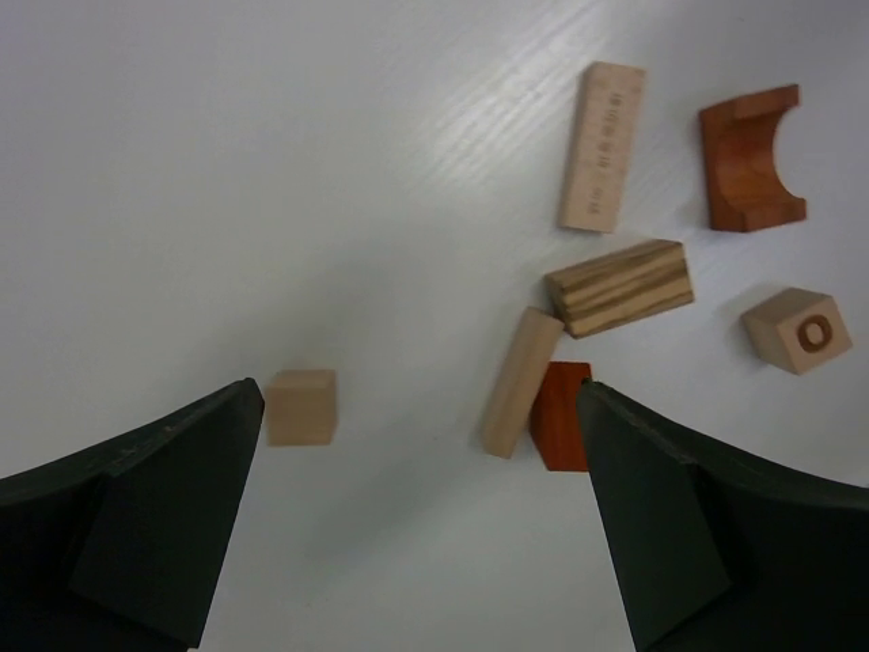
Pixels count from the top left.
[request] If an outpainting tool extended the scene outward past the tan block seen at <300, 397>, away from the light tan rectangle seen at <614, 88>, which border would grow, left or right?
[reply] left
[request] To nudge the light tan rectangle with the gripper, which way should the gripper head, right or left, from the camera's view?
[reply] right
